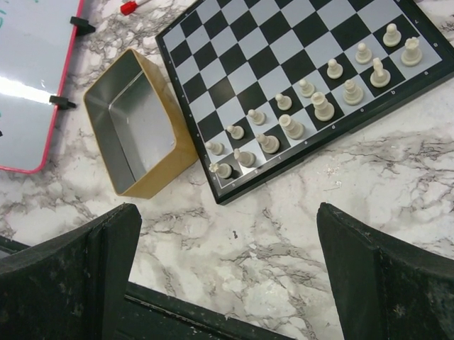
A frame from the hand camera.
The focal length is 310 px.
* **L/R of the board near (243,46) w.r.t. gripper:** Right.
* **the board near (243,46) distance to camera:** 38.3 centimetres.
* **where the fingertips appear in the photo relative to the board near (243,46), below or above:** Below.
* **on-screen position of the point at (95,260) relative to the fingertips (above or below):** Below.
